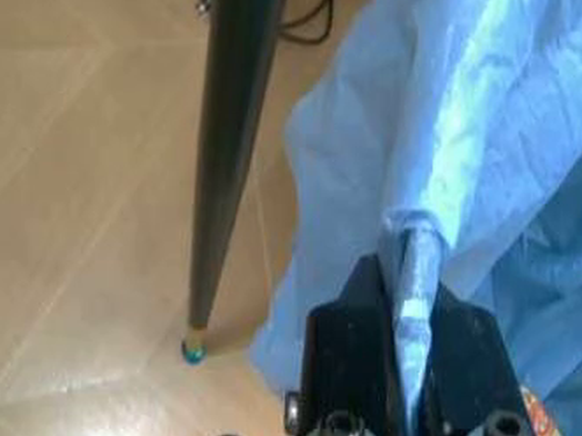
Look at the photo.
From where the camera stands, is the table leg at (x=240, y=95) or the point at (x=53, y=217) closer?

The table leg at (x=240, y=95), it seems.

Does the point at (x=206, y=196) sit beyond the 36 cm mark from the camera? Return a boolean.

True

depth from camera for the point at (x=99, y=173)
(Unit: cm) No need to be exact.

I'd say 87 cm.

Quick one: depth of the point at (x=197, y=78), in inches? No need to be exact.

It's about 37 in away.

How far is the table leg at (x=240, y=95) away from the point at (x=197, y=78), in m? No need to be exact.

Best guess: 0.55 m.

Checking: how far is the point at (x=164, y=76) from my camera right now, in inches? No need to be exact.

It's 37 in away.

